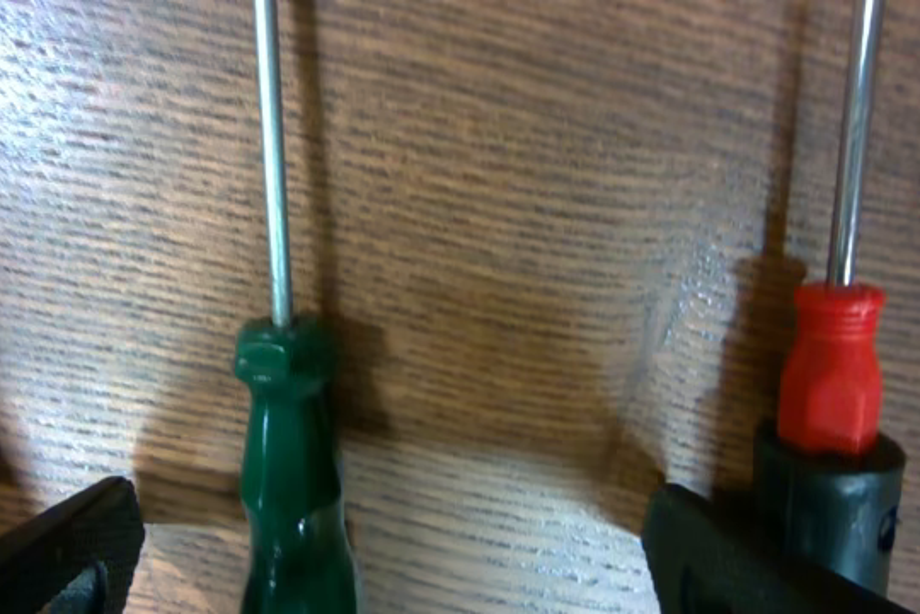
Prompt: Report the depth value at the screwdriver @ [302, 580]. Use centimeters. Round it. Reply in plain English.
Response: Roughly 8 cm.

